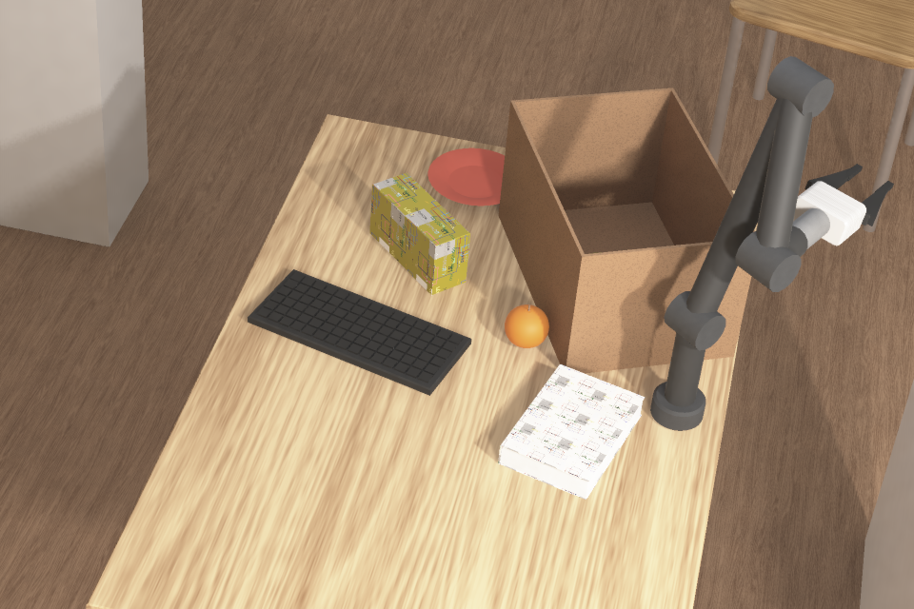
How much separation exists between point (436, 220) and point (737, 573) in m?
1.027

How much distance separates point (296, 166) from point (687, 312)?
1906 mm

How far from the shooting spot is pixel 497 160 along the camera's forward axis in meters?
3.165

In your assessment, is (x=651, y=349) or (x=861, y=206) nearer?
(x=861, y=206)

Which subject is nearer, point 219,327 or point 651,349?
point 651,349

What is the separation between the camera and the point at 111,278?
4.023m

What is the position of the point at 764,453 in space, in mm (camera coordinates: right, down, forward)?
(596, 289, 3763)

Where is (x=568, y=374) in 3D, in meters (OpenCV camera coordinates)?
(0.158, 0.099, 2.743)

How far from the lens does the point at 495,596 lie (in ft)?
8.083

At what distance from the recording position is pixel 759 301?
4119 mm

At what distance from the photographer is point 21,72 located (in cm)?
385.6

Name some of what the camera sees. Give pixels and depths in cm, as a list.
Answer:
- plate [468, 176]: 313.9 cm
- box [419, 233]: 287.7 cm

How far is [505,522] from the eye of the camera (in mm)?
2562

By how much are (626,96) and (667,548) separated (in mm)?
767

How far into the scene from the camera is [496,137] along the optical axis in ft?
14.794

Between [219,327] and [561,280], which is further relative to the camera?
[219,327]

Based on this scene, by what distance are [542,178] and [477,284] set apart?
22.2cm

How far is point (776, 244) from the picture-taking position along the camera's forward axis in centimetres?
247.5
